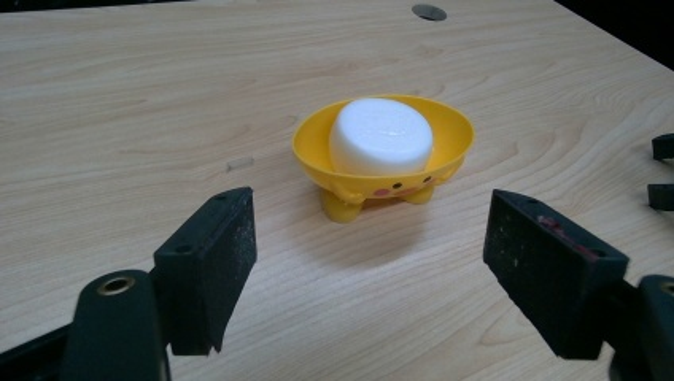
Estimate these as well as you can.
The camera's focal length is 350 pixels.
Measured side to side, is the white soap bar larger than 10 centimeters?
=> No.
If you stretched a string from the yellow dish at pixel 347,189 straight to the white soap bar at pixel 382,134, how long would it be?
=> Approximately 4.1 centimeters.
